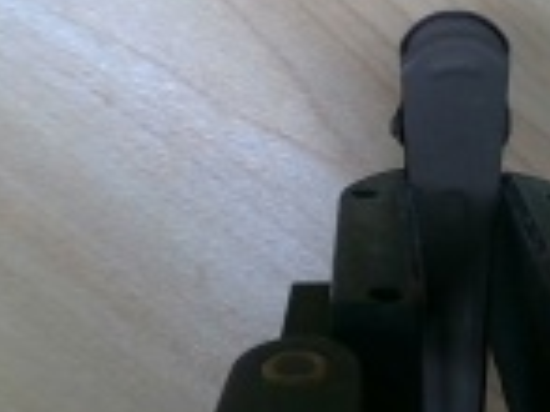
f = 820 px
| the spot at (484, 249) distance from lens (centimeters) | 9.2 |
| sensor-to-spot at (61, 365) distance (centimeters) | 13.7 |
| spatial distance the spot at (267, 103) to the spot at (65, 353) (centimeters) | 5.3 |
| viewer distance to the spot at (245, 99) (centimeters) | 12.1 |
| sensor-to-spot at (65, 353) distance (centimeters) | 13.6 |
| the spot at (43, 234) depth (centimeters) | 13.2 |
